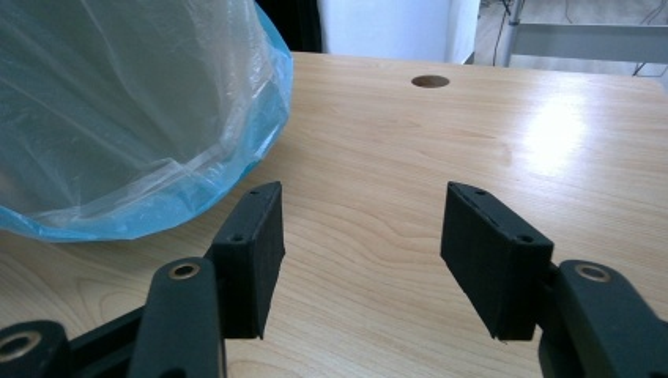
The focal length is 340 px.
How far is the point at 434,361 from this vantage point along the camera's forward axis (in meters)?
0.16

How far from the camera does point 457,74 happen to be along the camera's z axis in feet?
1.54

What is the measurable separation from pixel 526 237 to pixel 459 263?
2.5cm

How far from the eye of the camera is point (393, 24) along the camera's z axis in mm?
1742

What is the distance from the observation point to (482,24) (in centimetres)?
307.9

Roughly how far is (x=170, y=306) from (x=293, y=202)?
0.687ft

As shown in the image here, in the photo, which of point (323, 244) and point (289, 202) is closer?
point (323, 244)

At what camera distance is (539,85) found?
41.6 centimetres

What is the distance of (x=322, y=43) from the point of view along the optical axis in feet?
6.42

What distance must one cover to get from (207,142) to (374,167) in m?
0.14

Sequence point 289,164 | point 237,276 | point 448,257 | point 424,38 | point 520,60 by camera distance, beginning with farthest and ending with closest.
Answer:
point 520,60
point 424,38
point 289,164
point 448,257
point 237,276

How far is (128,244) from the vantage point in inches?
9.58

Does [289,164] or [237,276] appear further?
[289,164]

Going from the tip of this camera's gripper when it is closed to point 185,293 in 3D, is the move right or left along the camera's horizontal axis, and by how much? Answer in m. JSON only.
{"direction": "left", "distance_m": 0.035}

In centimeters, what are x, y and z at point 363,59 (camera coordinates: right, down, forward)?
(4.9, -21.3, 56.2)

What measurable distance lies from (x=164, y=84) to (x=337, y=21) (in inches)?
72.80

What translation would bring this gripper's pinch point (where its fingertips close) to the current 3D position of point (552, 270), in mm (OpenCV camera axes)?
(37, 10, -42)

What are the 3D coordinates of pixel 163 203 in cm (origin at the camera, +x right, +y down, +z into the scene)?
(-10.6, 1.0, 21.2)

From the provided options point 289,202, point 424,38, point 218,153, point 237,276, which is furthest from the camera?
point 424,38

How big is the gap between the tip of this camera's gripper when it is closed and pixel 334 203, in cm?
15.0

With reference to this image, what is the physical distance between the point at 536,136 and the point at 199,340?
1.141ft

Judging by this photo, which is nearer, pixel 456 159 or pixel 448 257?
pixel 448 257

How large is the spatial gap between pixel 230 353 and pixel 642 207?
0.28 meters

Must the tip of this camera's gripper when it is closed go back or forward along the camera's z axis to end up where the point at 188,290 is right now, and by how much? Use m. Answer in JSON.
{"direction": "back", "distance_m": 0.051}

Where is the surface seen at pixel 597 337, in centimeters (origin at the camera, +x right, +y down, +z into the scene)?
(3.9, 2.2, 5.0)

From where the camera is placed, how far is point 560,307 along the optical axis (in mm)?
64

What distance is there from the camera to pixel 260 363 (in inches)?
6.55
